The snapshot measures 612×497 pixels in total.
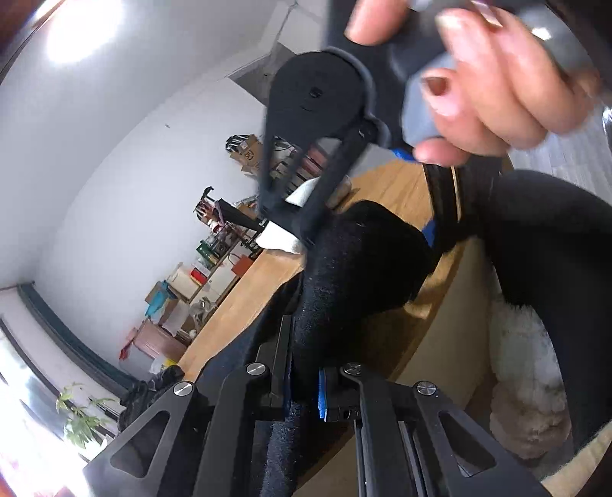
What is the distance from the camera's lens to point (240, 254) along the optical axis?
2316 millimetres

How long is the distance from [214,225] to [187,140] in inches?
55.97

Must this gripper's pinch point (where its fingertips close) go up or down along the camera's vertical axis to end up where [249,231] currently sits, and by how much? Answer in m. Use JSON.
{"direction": "up", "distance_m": 0.337}

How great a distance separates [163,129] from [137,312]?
2400mm

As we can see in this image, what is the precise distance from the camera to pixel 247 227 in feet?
7.10

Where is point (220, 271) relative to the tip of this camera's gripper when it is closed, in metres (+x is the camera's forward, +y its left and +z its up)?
(2.267, 0.882, -0.076)

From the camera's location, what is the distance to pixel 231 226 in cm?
216.3

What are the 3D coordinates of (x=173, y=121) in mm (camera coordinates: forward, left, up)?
(2405, 1748, 1872)

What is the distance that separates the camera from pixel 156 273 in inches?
97.63

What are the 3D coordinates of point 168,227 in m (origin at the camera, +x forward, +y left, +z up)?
(2.518, 1.636, 0.411)

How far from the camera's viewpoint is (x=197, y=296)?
91.84 inches

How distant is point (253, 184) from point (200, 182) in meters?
0.68

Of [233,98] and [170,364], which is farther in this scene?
[233,98]

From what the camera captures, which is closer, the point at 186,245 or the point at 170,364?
the point at 170,364

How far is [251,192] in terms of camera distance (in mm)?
2852

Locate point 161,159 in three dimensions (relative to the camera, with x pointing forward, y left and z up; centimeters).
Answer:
(240.8, 180.6, 128.3)

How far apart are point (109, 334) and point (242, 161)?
287.6 cm

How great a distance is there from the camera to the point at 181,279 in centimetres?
228.6

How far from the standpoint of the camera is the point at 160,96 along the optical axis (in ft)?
7.22

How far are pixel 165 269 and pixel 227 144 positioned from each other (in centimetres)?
173.9

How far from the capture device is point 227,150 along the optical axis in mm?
2685

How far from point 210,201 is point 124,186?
1415 millimetres

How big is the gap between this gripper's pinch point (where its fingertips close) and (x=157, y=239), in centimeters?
295.1
